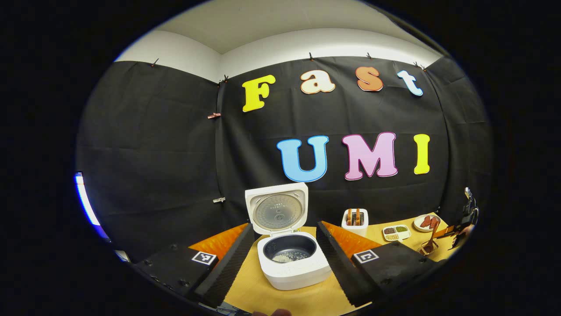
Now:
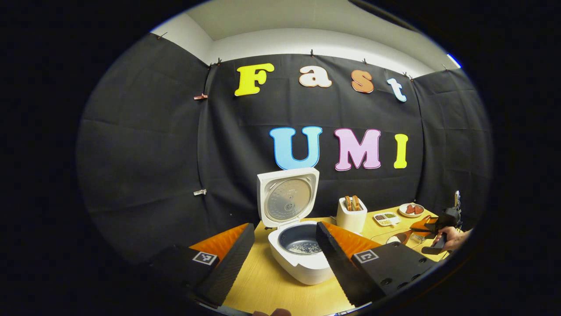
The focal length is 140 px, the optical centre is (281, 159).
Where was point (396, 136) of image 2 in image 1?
[415, 137]
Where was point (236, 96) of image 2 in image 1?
[244, 112]
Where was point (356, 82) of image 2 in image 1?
[363, 80]
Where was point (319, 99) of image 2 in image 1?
[323, 105]
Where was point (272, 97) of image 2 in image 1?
[276, 109]
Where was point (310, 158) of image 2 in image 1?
[317, 168]
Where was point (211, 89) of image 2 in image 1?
[223, 106]
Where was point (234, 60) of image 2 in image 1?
[239, 75]
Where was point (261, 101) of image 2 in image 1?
[267, 114]
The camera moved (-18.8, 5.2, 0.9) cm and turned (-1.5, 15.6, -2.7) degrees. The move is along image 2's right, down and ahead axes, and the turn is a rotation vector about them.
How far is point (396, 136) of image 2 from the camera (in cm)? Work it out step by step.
In image 1: (415, 137)
Lens distortion: too large to triangulate
Estimated depth ≈ 78.8 cm
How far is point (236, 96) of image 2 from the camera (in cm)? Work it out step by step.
In image 1: (244, 112)
Lens distortion: too large to triangulate
Estimated depth ≈ 83.1 cm
